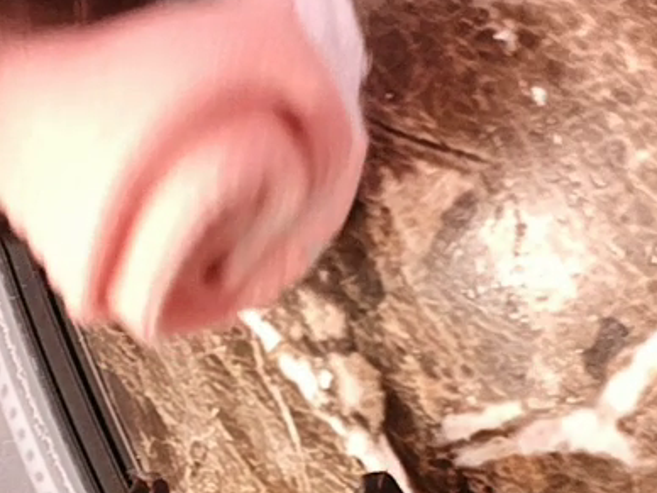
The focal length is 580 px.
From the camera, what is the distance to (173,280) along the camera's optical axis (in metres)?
0.056

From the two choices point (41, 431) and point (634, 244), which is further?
point (41, 431)

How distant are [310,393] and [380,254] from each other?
32 mm

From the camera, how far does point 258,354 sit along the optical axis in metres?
0.115

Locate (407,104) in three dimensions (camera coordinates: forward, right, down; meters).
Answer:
(0.083, 0.012, -0.021)

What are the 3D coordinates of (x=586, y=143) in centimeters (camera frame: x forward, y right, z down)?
(6.7, 3.2, -1.3)

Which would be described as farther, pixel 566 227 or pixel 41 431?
pixel 41 431

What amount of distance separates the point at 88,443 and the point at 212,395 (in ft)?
0.290

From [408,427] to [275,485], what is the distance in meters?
0.043

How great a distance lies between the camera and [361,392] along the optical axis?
0.098 metres

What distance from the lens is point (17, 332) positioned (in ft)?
0.690

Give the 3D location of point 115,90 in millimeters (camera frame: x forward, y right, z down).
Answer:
(51, -19, -15)

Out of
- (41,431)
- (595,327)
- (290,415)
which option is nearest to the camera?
(595,327)

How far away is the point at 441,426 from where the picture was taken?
0.289 feet

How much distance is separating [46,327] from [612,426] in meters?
0.185

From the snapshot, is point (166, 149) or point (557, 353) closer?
point (166, 149)

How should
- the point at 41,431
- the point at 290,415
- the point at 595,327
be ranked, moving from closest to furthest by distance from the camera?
the point at 595,327 < the point at 290,415 < the point at 41,431

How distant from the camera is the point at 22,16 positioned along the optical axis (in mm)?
55

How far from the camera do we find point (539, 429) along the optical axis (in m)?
0.077

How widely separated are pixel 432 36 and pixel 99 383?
145 mm

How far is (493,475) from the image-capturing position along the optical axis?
8.3cm

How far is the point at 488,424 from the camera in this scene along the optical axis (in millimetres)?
82
